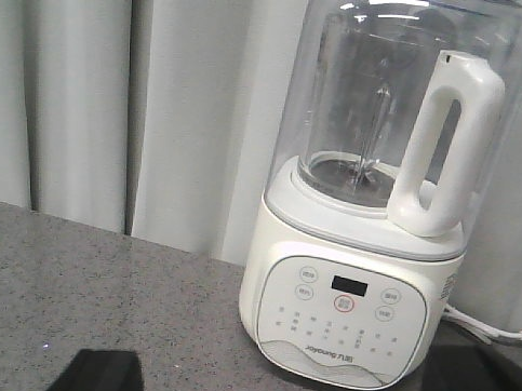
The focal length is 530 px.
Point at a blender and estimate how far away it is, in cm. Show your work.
Pixel: (361, 293)
Edge pixels: (273, 157), (478, 206)
Span in the image = sqrt((478 - 273)^2 + (206 - 157)^2) = 211 px
Actual span: about 20.3 cm
Depth = focal length * actual span / span in the image = 530 * 20.3 / 211 = 51.0 cm
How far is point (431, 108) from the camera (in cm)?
44.9
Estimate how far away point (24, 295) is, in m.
0.579
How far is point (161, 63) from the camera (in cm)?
59.6
